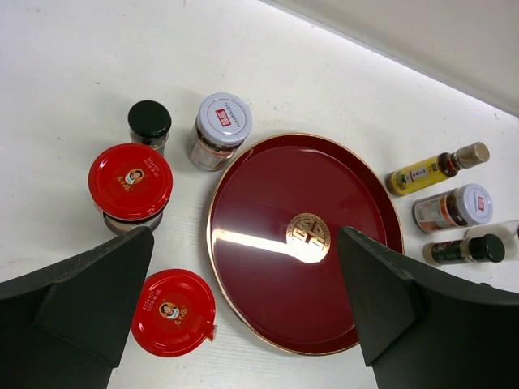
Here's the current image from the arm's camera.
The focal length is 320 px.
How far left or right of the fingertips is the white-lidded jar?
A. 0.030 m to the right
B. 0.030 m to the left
B

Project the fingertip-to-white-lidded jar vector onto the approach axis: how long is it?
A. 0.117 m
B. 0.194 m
B

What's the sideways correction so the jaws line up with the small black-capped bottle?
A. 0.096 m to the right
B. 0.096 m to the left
B

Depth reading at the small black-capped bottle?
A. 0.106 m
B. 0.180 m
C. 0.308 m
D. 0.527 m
C

